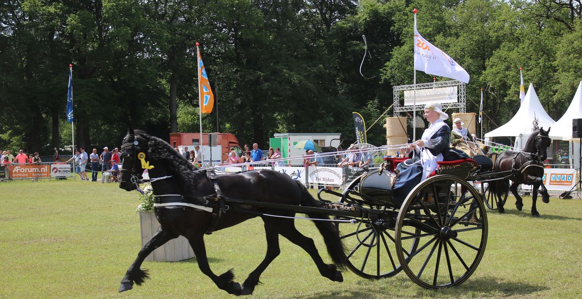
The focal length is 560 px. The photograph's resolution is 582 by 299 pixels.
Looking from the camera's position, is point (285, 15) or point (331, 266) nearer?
point (331, 266)

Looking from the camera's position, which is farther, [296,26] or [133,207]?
[296,26]

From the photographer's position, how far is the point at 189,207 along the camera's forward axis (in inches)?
257

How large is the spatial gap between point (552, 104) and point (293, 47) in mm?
20546

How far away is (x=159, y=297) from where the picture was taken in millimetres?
6798

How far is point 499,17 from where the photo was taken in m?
45.3

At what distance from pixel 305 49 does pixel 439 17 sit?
12146mm

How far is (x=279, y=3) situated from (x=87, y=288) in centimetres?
4180

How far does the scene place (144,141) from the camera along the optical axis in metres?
6.70

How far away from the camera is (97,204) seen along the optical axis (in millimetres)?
18036

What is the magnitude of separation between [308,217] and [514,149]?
927cm

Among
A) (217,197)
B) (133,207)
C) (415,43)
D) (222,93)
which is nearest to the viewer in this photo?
(217,197)

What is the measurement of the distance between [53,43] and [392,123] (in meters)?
25.5

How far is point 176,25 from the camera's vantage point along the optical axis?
43.2 meters

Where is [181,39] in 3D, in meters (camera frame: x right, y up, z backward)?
(-8.24, 8.32, -42.80)

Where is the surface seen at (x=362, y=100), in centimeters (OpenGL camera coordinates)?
(661, 452, -5177)

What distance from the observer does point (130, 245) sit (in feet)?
34.7

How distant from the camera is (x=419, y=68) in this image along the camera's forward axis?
22519mm

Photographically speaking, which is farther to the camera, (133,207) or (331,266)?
(133,207)

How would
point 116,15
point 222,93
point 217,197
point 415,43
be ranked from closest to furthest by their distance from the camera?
point 217,197 < point 415,43 < point 116,15 < point 222,93

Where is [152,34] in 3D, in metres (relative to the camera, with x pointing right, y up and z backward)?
(-9.98, 8.29, -40.96)

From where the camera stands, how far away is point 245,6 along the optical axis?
43.9 meters

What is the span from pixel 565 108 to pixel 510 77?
4.35 m
